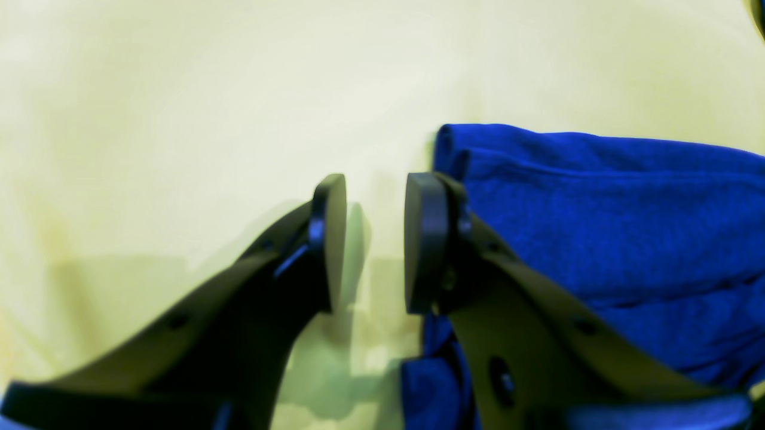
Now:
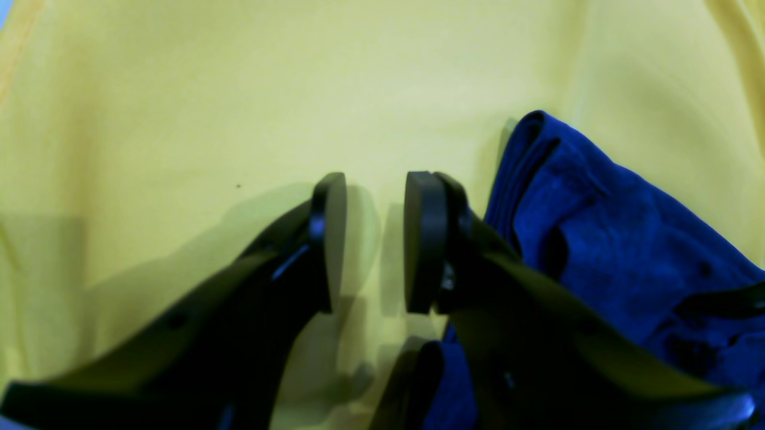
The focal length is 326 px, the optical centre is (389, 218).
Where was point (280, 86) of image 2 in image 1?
[196, 150]
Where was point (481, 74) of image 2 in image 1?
[386, 63]
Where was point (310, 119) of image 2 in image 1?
[233, 169]
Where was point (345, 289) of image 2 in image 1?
hidden
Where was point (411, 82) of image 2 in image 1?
[316, 98]
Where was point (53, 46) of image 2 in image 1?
[13, 185]
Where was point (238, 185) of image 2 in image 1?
[192, 245]
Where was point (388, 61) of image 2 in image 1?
[287, 88]
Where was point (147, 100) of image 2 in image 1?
[96, 202]
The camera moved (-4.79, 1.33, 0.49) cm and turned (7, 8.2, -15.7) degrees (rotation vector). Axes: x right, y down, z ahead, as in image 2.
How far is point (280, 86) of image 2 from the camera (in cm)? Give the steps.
Same point in image 1: (196, 150)
Lens distortion: small
With the camera's turn undone = (196, 150) rotated by (-7, -8.2, 15.7) degrees = (157, 127)
Parallax in x = 157 − 280 = -123 px
Pixels from centre = 157 − 389 = -232 px
Depth = (focal length × move right − pixels from centre × move ahead) ÷ parallax = (326 × (-4.79) − (-232) × 0.49) ÷ (-123) = (-1561.54 − (-113.68)) ÷ (-123) = -1447.86 ÷ (-123) = 11.8 cm
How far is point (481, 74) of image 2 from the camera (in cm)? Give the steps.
Same point in image 1: (386, 63)
Lens distortion: small
With the camera's turn undone = (386, 63) rotated by (-7, -8.2, 15.7) degrees = (376, 107)
Parallax in x = 376 − 481 = -105 px
Pixels from centre = 376 − 389 = -13 px
Depth = (focal length × move right − pixels from centre × move ahead) ÷ parallax = (326 × (-4.79) − (-13) × 0.49) ÷ (-105) = (-1561.54 − (-6.37)) ÷ (-105) = -1555.17 ÷ (-105) = 14.8 cm
